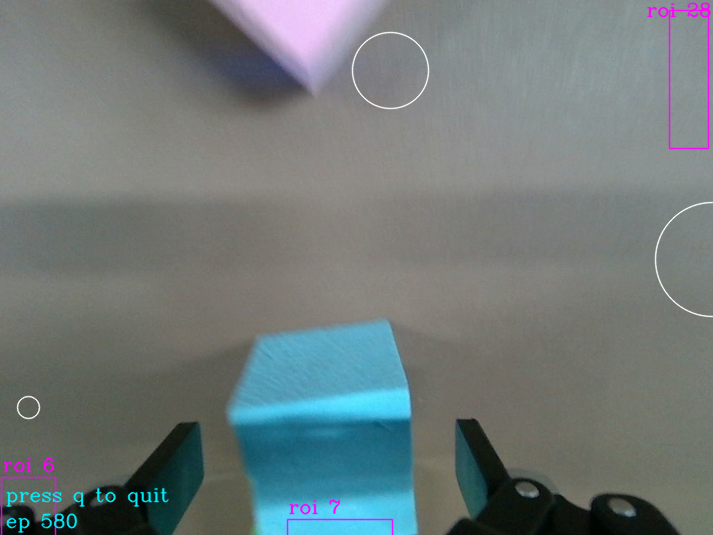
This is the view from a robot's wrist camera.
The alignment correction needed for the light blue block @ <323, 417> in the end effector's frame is 0.0 inches left and 0.7 inches up.
